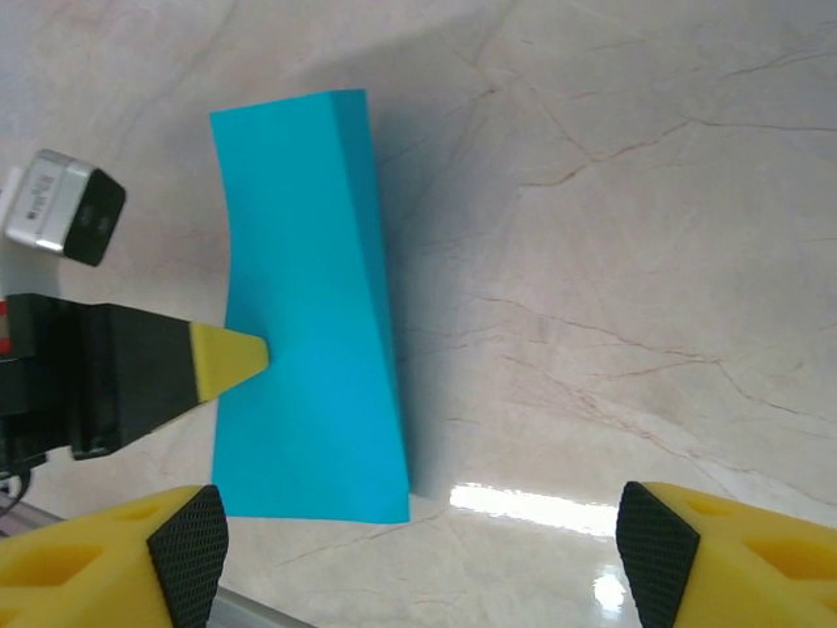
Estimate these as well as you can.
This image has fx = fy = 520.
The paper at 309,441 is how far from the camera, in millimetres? 248
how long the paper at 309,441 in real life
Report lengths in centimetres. 19.4
